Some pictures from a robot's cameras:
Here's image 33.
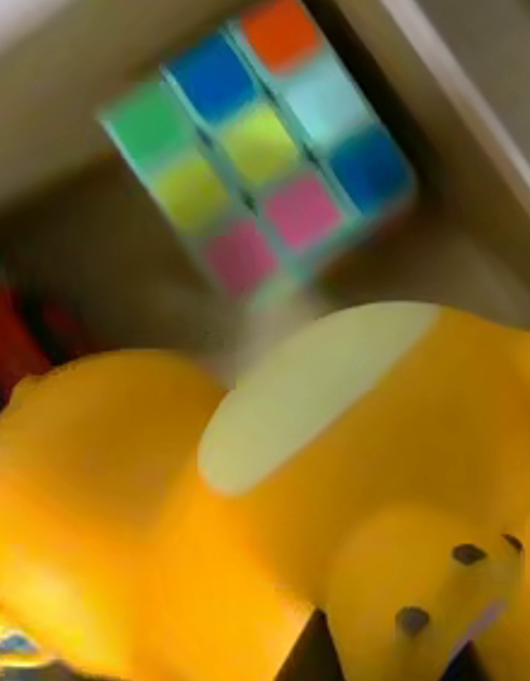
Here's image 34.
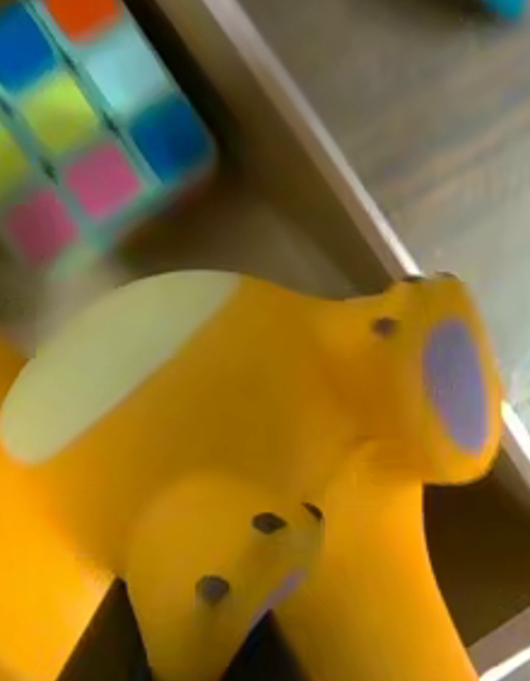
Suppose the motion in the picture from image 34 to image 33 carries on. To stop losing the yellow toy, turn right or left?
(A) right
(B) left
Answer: A
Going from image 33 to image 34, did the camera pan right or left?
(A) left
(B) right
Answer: B
